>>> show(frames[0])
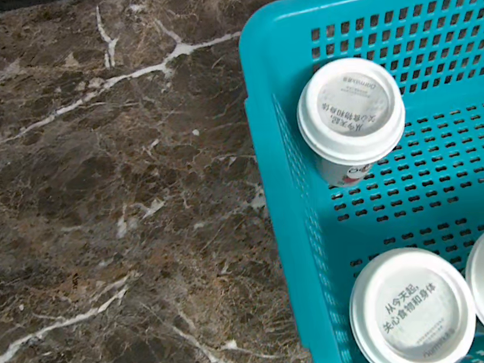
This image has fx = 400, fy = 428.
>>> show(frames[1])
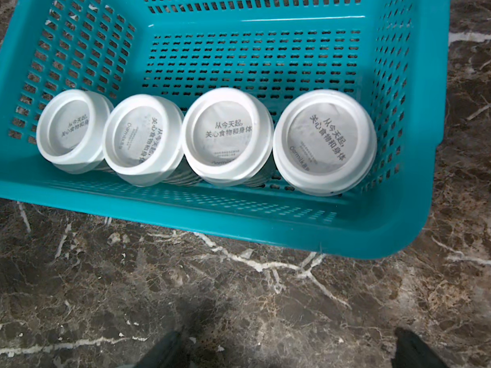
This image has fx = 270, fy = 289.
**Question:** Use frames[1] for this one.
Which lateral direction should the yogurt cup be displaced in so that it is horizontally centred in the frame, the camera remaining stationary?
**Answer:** left

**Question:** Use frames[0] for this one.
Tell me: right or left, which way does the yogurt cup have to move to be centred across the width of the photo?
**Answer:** left

